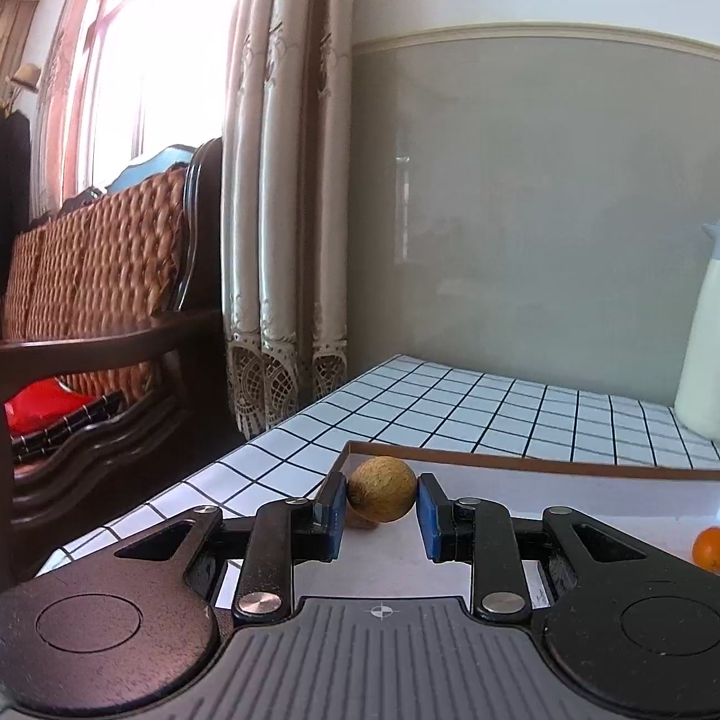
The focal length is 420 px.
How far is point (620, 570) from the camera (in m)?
0.063
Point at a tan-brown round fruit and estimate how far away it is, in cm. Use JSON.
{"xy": [381, 489], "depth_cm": 13.7}
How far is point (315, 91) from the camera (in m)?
0.515
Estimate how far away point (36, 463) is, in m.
0.478
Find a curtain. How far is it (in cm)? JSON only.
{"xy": [283, 222], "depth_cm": 55.3}
